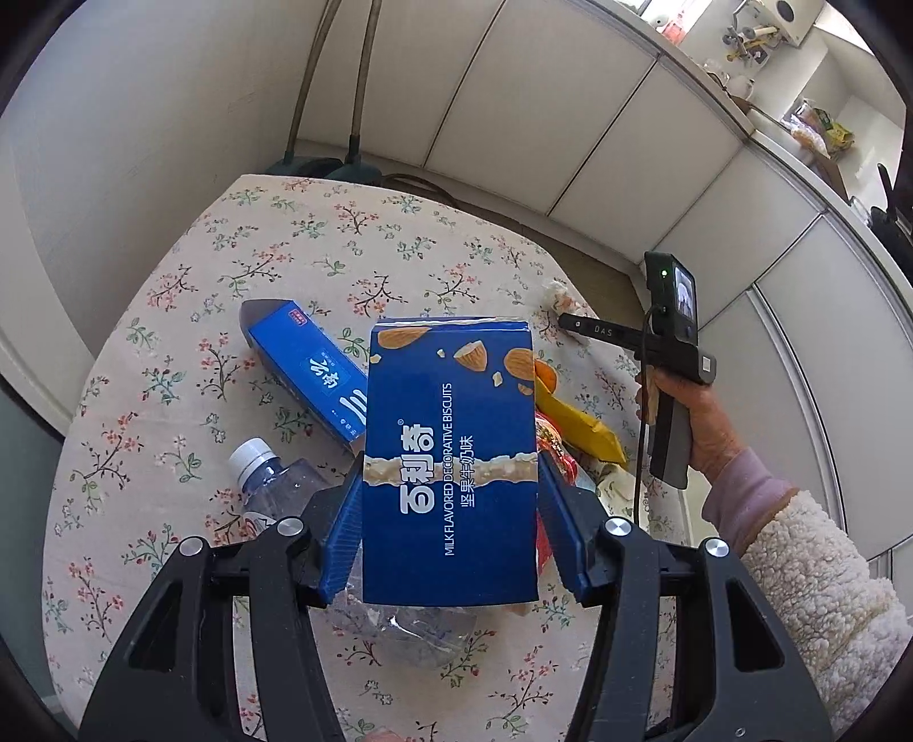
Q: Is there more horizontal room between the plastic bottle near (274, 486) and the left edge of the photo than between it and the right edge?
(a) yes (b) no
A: b
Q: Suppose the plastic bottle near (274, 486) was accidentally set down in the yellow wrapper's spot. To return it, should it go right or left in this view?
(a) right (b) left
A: b
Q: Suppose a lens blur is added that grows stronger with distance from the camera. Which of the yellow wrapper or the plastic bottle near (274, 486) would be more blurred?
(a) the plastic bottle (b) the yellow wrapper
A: b
